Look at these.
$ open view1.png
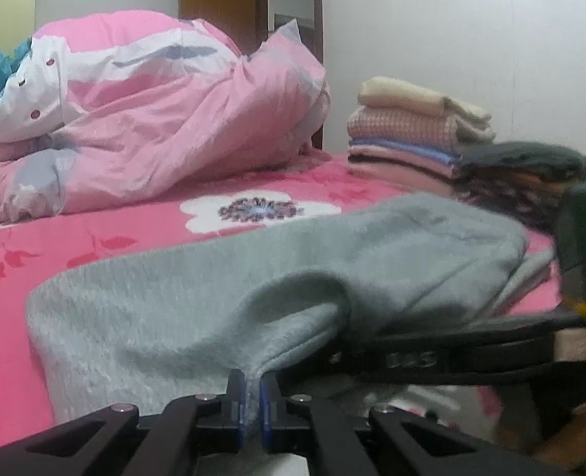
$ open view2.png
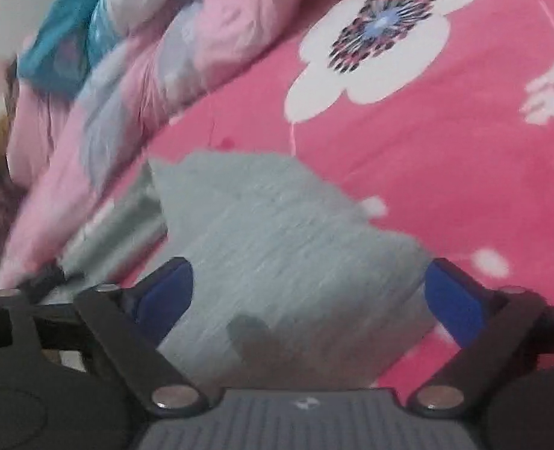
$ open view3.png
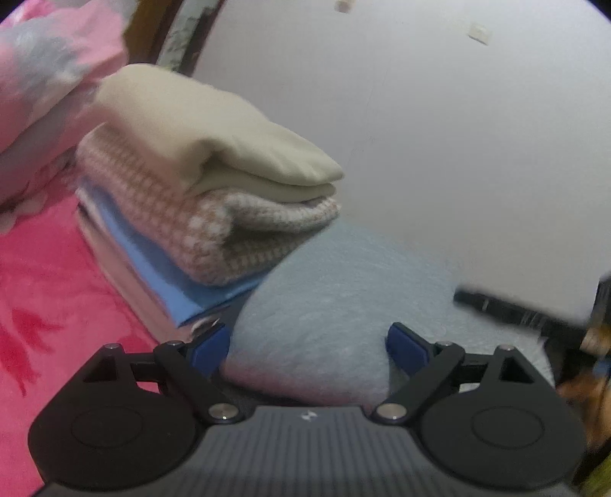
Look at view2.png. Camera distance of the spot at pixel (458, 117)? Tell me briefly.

The spot at pixel (458, 117) sits about 24.1 cm away.

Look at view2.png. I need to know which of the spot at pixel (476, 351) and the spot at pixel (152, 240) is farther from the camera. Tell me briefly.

The spot at pixel (152, 240) is farther.

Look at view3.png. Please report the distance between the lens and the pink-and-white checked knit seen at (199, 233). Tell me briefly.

I'd estimate 14.7 cm.

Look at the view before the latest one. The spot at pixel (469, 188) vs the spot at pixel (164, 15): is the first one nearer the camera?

yes

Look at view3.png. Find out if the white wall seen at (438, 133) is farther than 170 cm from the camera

no

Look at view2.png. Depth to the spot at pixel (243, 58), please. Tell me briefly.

It's roughly 57.5 cm from the lens.

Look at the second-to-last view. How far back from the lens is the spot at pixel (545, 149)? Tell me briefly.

It's about 18.0 cm away.

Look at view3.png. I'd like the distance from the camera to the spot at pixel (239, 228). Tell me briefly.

17.5 cm or so.

